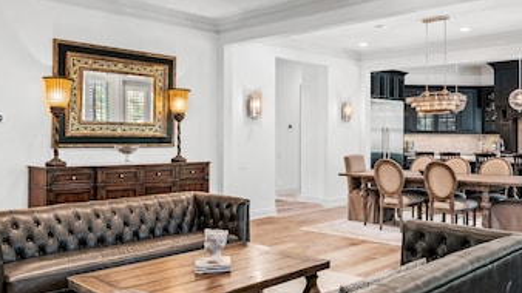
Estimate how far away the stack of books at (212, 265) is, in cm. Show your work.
Opposite edges: (193, 266), (231, 264)
Actual size ≈ 22.5 cm
Apparent size = √((231 − 193)² + (266 − 264)²) = 38 px
Focal length ≈ 520 px
Depth = focal length × actual size / apparent size = 520 × 22.5 / 38 = 307.9 cm
